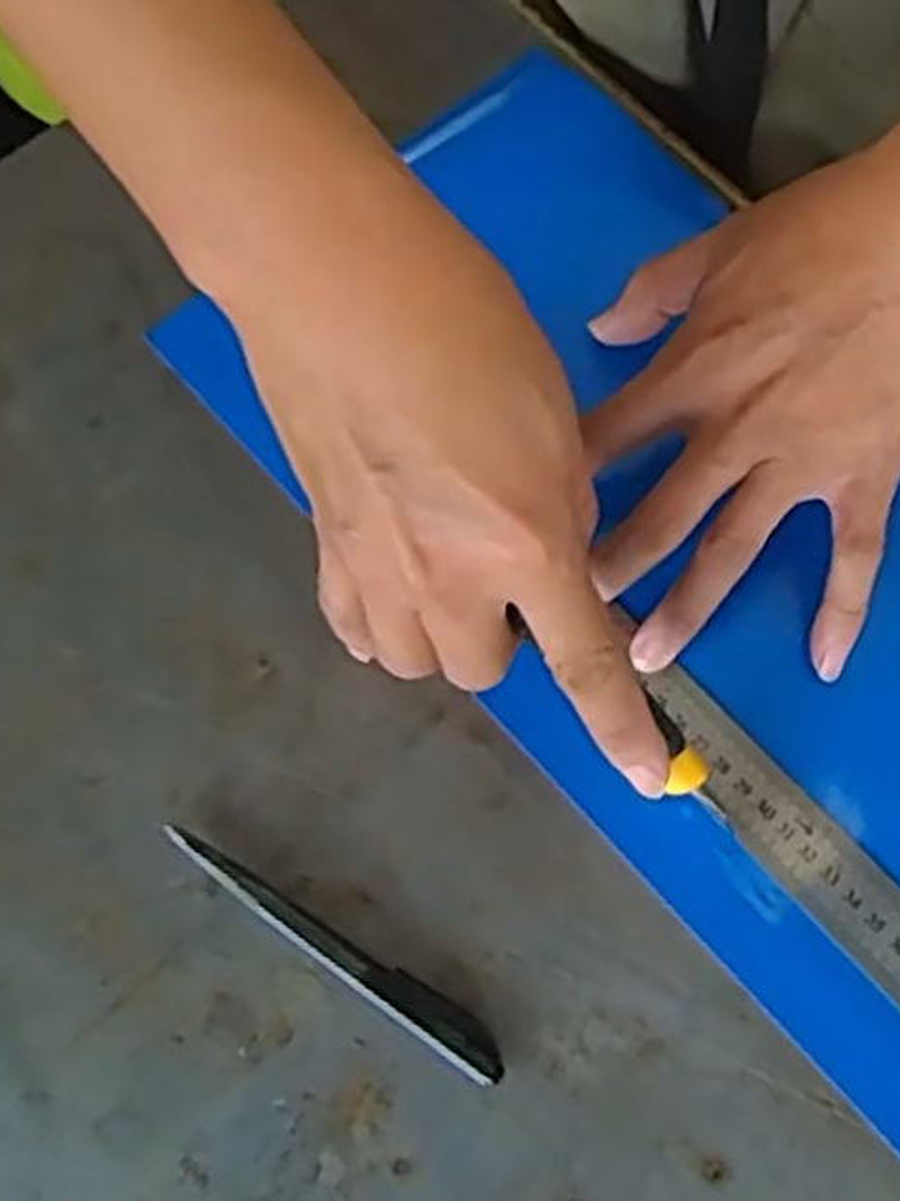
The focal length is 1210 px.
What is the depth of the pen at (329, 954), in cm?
38.4
